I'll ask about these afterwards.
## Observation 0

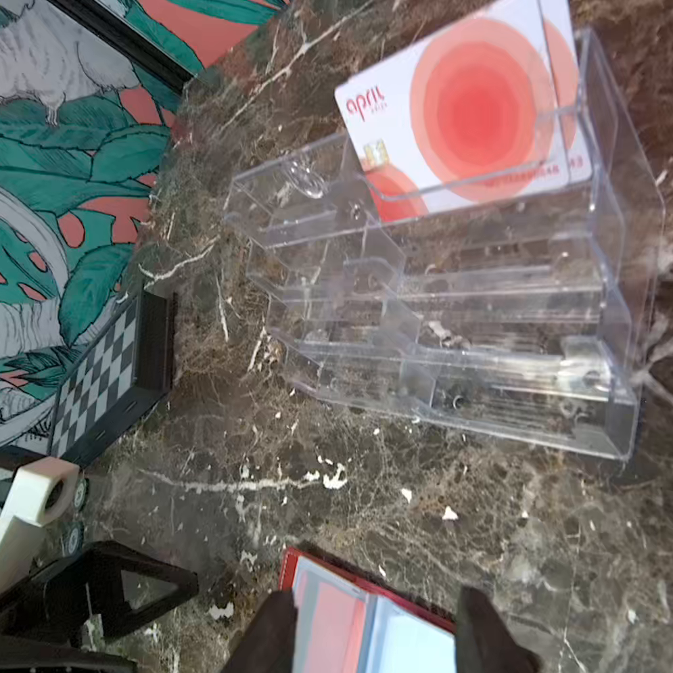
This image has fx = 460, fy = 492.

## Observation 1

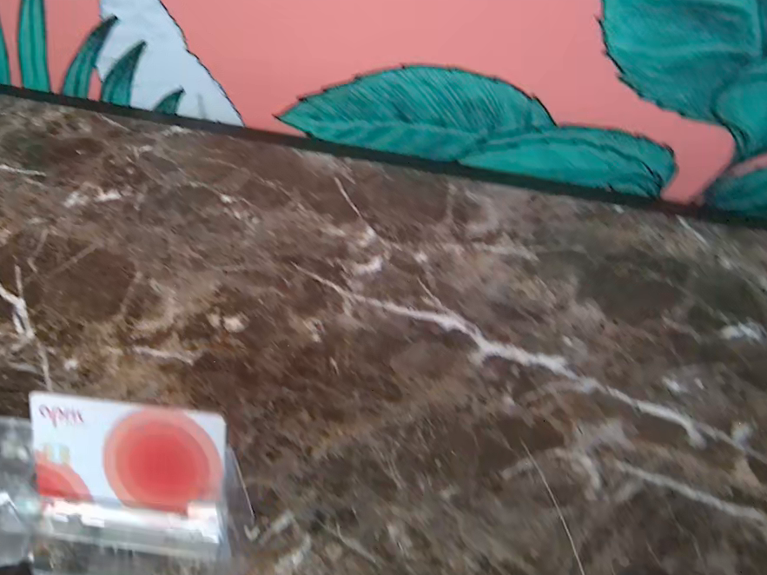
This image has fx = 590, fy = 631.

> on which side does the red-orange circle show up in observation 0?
right
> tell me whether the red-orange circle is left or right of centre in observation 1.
left
